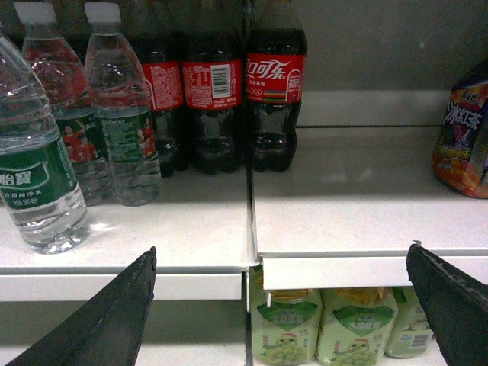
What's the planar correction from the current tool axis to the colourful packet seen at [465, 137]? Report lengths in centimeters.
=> 24.9 centimeters right, then 6.3 centimeters down
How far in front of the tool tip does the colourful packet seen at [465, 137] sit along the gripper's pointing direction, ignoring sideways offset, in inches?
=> 11.0 inches
